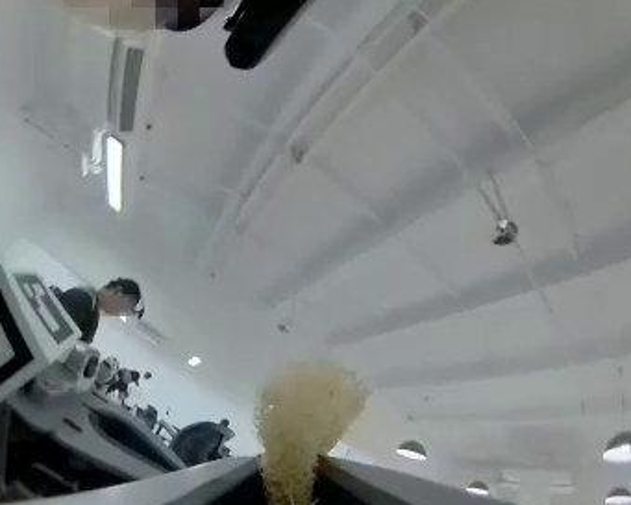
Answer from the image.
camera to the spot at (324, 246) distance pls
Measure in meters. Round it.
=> 3.80m.
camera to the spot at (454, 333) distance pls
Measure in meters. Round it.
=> 3.99m.
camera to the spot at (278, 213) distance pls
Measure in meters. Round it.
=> 3.60m.
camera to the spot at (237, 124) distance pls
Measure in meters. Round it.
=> 2.78m.
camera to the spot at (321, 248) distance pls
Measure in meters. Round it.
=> 3.85m.
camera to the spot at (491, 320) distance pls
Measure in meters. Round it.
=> 3.53m.
